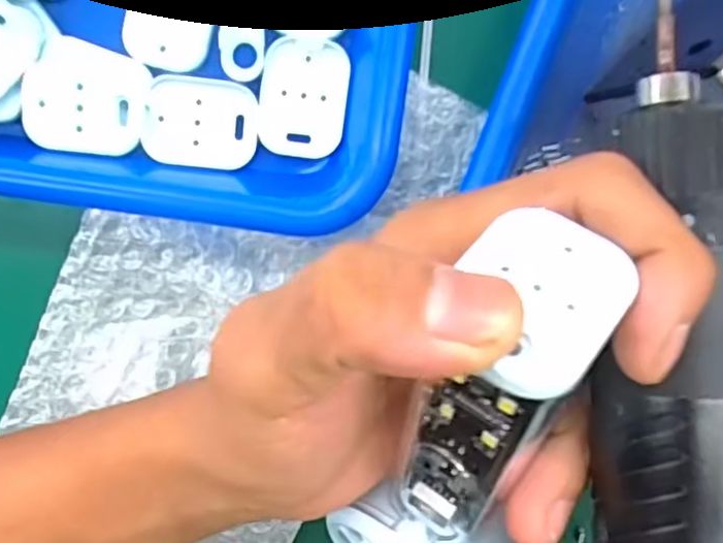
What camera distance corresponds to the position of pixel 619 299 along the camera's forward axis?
0.123m

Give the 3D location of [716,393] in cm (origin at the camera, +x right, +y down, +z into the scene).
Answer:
(7.6, 2.6, 14.4)

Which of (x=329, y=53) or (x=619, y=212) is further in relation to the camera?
(x=329, y=53)

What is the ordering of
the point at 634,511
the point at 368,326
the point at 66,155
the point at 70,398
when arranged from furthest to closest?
the point at 70,398
the point at 66,155
the point at 634,511
the point at 368,326

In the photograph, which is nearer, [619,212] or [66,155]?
[619,212]

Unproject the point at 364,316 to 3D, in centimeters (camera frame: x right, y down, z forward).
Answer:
(0.0, 0.7, 10.4)

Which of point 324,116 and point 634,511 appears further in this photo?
point 324,116

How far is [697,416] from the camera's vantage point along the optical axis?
14.4 cm

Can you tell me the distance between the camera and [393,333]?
0.105 metres

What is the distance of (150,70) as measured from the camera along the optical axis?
218 millimetres

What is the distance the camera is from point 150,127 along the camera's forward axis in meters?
0.217

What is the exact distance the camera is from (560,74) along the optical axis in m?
0.202

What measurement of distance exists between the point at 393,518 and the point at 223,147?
0.134m

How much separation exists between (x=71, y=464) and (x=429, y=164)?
0.153 meters

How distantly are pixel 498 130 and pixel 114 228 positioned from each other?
0.139 m

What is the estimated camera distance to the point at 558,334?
118mm

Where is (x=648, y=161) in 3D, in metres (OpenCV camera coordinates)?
(0.063, -0.024, 0.146)

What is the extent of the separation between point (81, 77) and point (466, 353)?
0.173 meters

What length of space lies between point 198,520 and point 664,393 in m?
0.124

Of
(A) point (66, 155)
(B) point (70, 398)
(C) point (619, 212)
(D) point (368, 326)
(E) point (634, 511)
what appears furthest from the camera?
(B) point (70, 398)

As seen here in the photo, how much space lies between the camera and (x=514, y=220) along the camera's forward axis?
13.2 cm

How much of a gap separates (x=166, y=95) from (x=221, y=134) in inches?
0.88

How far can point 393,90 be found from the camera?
206 mm
